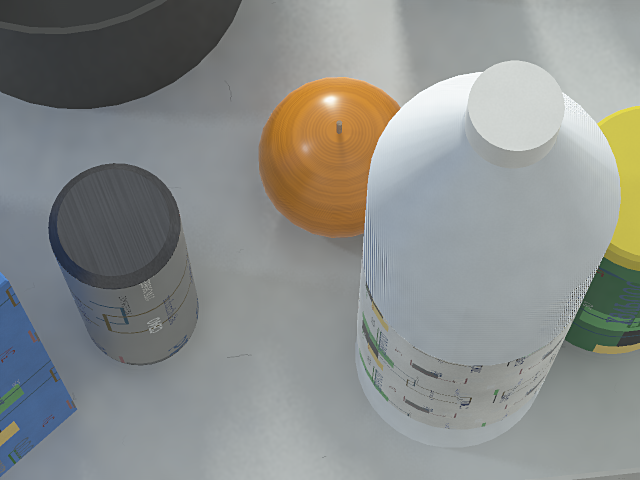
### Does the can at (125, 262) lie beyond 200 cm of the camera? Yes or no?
No

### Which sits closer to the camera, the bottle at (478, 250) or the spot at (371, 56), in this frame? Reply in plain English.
The nearer one is the bottle at (478, 250).

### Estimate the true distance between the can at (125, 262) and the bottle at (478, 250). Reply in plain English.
~18.1 cm

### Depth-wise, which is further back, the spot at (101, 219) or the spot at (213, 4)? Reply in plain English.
Probably the spot at (213, 4).

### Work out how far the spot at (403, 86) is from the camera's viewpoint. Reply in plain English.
93.6 cm.

